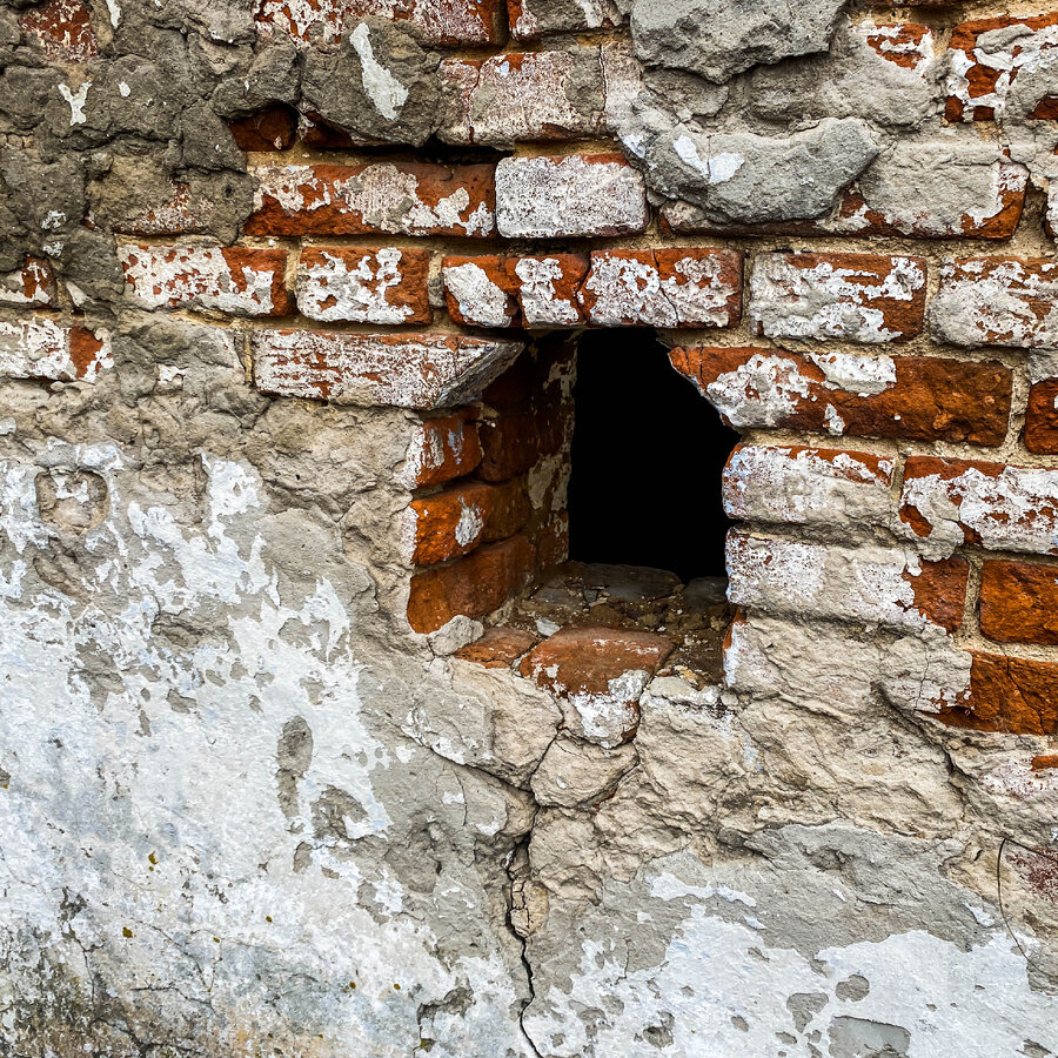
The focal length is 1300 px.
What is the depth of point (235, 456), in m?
1.056
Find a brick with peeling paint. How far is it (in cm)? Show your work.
Position in the image: (851, 390)
Endpoints: (671, 362), (1006, 408)
Size in the image = sqrt((1006 - 671)^2 + (408 - 362)^2) = 338 px
True size: about 23.5 cm
Distance = focal length * true size / size in the image = 1300 * 23.5 / 338 = 90.4 cm
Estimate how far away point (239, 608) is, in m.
1.079
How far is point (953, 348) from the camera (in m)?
0.878
